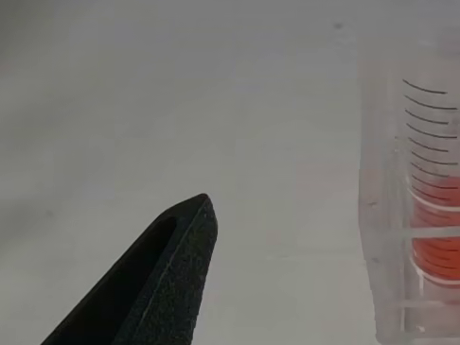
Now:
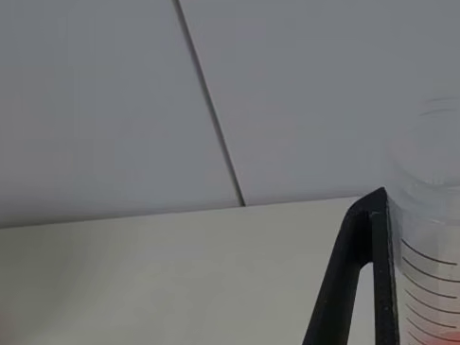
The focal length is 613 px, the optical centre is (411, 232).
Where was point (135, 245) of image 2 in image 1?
out of view
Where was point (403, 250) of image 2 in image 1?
moved
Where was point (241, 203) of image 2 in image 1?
out of view
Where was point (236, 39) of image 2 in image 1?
out of view
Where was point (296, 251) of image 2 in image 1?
out of view
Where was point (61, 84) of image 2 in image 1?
out of view
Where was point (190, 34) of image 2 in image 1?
out of view
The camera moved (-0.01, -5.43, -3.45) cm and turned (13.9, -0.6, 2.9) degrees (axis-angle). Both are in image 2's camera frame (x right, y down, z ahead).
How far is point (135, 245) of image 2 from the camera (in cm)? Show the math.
Match in image 1: out of view, so can't triangulate
Estimated depth ≈ 41.2 cm
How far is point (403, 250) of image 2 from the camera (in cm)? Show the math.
Match in image 1: it moved, so can't triangulate
Estimated depth ≈ 12.0 cm
